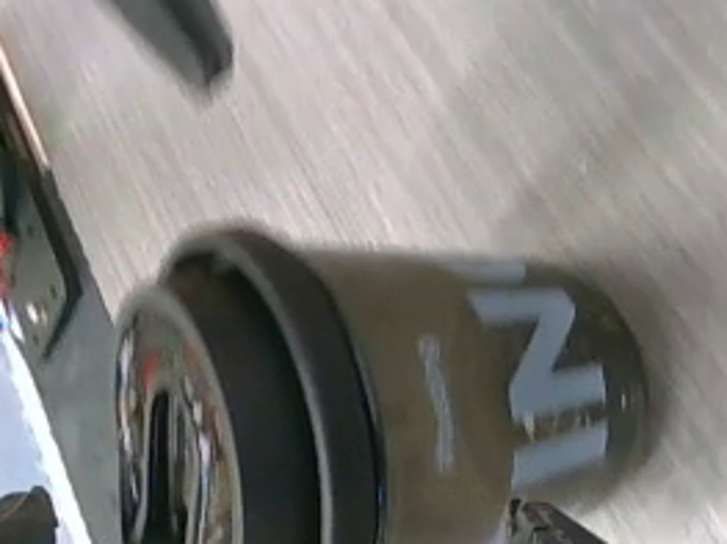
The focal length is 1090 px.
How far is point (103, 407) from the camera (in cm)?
52.0
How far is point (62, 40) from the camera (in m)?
0.51
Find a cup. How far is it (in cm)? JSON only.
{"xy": [338, 415], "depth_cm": 18.5}
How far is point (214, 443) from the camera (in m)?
0.20
